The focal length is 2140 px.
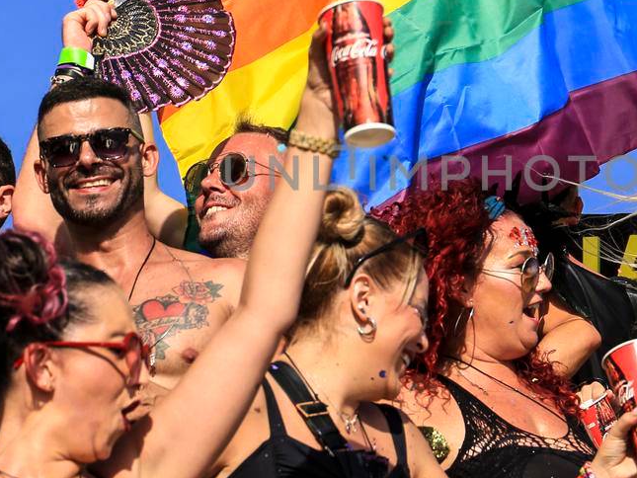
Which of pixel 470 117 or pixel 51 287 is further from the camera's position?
pixel 470 117

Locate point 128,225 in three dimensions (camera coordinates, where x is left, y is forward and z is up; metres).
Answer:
(0.57, 6.51, 0.04)

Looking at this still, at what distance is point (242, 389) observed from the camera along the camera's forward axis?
4649mm

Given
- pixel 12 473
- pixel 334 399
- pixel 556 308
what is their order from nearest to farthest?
pixel 12 473 < pixel 334 399 < pixel 556 308

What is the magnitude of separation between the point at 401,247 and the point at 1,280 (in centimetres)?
128

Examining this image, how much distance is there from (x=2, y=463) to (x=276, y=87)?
5.25 m

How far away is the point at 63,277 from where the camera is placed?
4.51 meters

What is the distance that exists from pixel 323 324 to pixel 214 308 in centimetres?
99

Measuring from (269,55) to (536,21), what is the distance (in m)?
1.43

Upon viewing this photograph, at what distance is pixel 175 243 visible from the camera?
810cm

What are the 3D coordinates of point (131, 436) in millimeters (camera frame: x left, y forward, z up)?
(400, 4655, -423)

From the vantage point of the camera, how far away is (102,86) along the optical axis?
21.4 ft

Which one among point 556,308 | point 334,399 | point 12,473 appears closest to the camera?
point 12,473

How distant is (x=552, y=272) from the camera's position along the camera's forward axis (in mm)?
7850

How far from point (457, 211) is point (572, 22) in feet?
7.74

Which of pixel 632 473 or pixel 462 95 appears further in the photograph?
pixel 462 95

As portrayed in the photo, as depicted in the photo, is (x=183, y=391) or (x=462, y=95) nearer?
(x=183, y=391)

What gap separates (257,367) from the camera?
4.65 meters

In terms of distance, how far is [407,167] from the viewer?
329 inches

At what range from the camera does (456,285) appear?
6.46m

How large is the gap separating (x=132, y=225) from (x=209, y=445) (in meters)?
1.95

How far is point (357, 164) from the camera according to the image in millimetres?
8009

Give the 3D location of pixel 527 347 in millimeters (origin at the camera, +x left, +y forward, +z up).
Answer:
(-633, 6468, -327)
